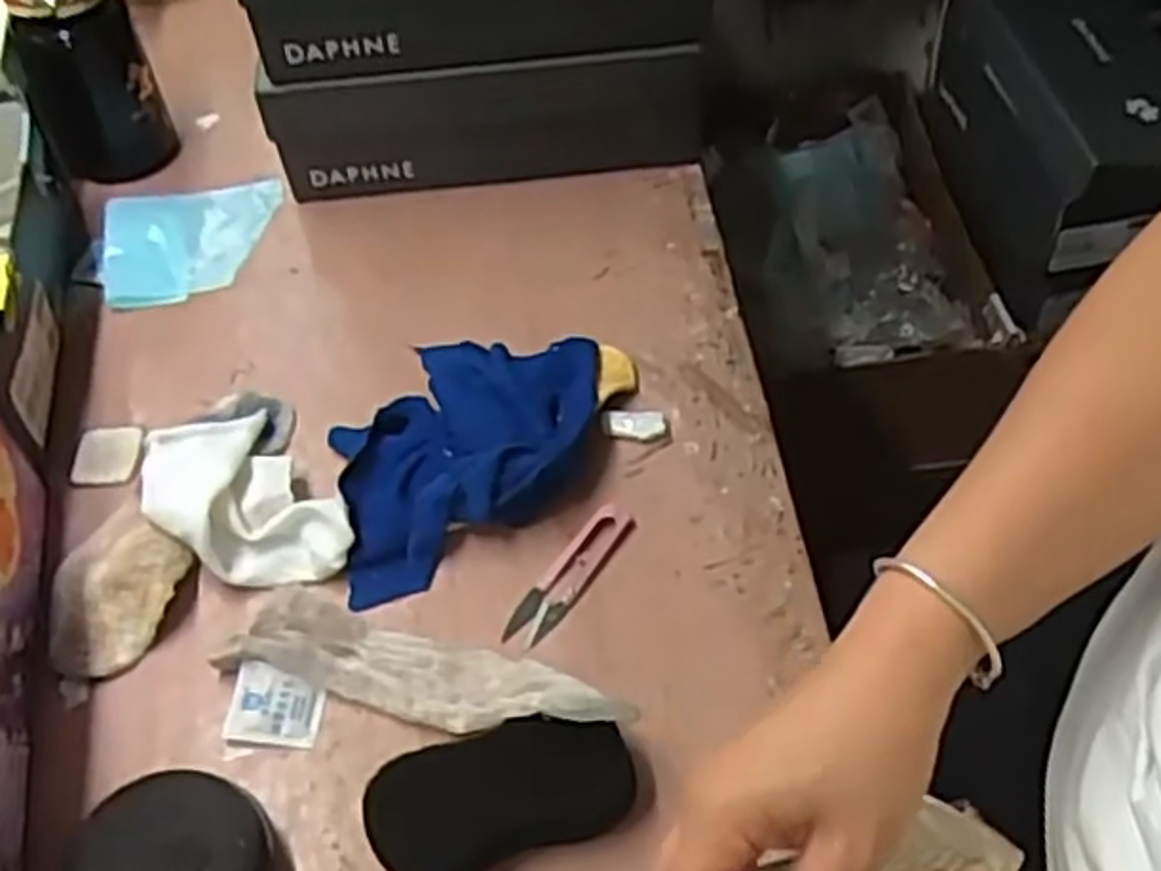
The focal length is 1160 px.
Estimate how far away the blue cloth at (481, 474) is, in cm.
68.8
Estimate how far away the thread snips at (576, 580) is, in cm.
65.5
